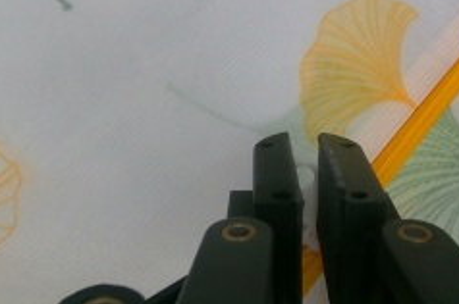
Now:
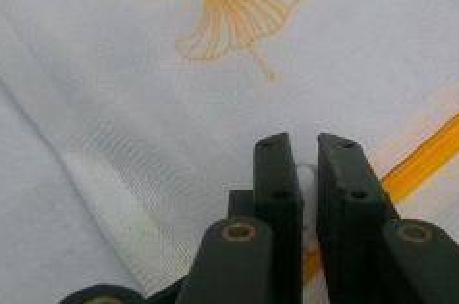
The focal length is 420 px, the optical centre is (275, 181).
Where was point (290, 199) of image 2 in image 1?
on the gripper
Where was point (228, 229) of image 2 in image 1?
on the gripper
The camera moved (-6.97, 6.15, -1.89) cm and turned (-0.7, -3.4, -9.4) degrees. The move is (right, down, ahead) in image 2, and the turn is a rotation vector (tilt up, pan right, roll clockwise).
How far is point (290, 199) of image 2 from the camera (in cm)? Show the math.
Same point in image 1: it moves with the camera, so can't triangulate
Estimated depth ≈ 7.7 cm
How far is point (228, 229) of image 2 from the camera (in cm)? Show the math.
Same point in image 1: it moves with the camera, so can't triangulate
Estimated depth ≈ 7.3 cm
